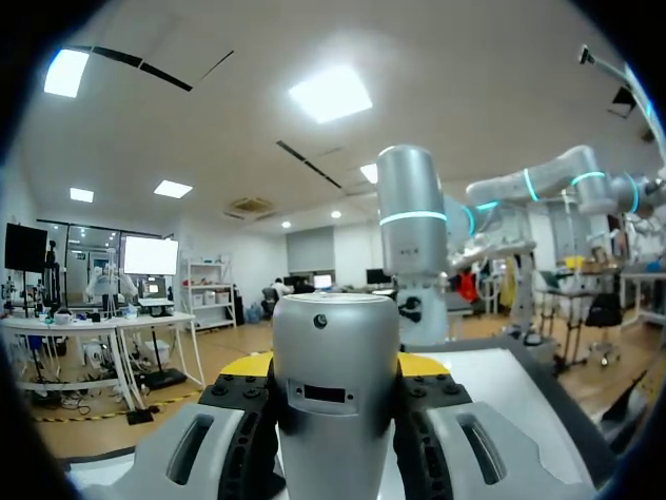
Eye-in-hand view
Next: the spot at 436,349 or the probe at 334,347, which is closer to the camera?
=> the probe at 334,347
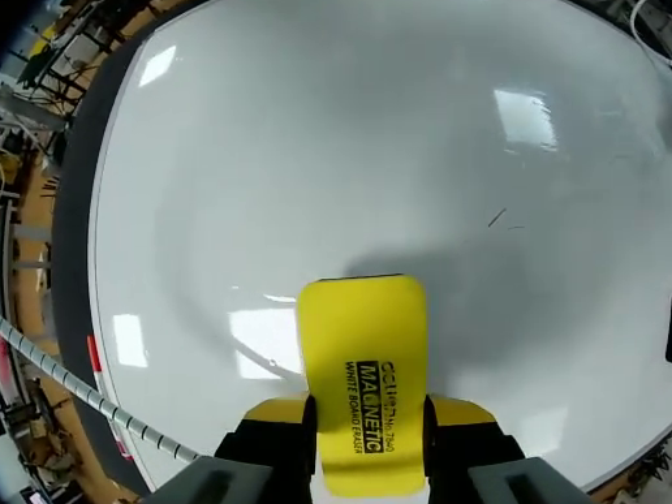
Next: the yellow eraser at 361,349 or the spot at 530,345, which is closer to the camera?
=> the yellow eraser at 361,349
